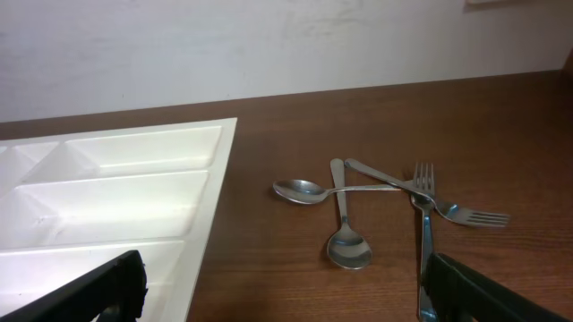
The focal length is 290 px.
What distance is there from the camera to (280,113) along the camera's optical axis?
54.0 cm

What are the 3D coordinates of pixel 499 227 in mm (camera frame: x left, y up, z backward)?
(-216, -68, -289)

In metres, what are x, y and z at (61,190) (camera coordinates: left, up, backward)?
(0.271, -0.038, -0.351)

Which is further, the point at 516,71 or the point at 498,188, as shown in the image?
the point at 516,71

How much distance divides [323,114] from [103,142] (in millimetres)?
354

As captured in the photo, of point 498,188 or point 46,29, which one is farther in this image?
point 46,29

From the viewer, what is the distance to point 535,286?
238mm

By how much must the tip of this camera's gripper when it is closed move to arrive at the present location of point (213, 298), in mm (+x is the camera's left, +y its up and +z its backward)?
(62, -88, -161)

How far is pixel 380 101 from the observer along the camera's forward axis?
0.54m

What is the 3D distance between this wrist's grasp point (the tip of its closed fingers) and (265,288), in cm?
18.3

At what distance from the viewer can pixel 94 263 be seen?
0.27 m

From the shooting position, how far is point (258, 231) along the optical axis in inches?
12.38

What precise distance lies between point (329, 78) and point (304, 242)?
1.272ft

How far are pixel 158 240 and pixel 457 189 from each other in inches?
12.83

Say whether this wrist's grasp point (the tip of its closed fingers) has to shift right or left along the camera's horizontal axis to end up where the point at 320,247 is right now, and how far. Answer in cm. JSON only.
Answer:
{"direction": "right", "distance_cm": 3.7}

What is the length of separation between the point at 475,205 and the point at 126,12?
2.026 ft

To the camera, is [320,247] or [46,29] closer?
[320,247]

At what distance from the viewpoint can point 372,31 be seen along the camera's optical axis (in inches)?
20.97

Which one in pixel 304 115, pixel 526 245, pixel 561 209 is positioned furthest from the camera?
pixel 304 115

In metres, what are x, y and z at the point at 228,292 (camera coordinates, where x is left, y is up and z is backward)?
(0.049, -0.119, -0.259)

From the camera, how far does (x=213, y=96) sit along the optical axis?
60.6 cm

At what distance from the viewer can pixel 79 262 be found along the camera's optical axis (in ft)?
0.88

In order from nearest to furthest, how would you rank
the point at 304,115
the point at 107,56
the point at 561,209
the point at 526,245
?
1. the point at 526,245
2. the point at 561,209
3. the point at 304,115
4. the point at 107,56

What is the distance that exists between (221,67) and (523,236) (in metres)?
0.53

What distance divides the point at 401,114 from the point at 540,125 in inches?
7.67

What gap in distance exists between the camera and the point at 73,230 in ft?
1.11

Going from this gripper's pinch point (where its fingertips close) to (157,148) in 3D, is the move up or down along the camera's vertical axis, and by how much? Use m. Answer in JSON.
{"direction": "up", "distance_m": 0.051}
